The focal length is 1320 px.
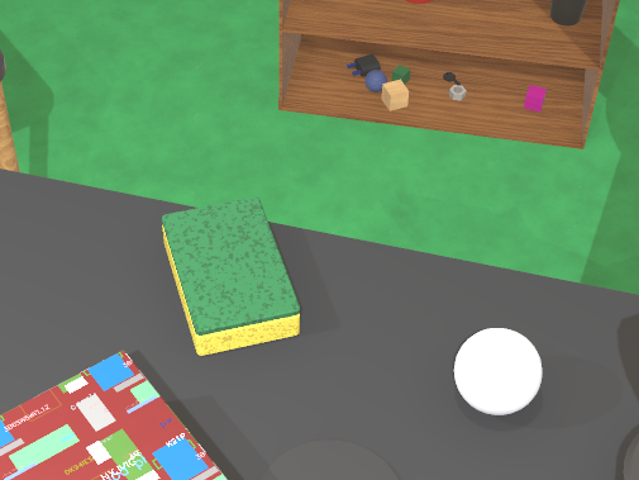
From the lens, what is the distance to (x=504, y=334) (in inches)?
33.22

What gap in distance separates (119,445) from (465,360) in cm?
22.7

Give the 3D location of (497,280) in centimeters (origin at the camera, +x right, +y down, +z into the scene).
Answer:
(12.8, 2.9, 94.9)

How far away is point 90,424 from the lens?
780 mm

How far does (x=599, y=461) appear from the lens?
0.846 meters

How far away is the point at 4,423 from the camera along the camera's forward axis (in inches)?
30.65

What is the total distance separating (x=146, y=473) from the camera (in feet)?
2.487

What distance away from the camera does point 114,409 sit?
0.788 metres

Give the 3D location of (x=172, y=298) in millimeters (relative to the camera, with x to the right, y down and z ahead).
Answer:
(-104, 41, 930)

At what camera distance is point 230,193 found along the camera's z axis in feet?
7.228

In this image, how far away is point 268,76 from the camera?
2.408m

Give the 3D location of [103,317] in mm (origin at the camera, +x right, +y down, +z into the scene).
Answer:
(-151, 54, 916)

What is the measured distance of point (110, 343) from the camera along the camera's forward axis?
35.44 inches
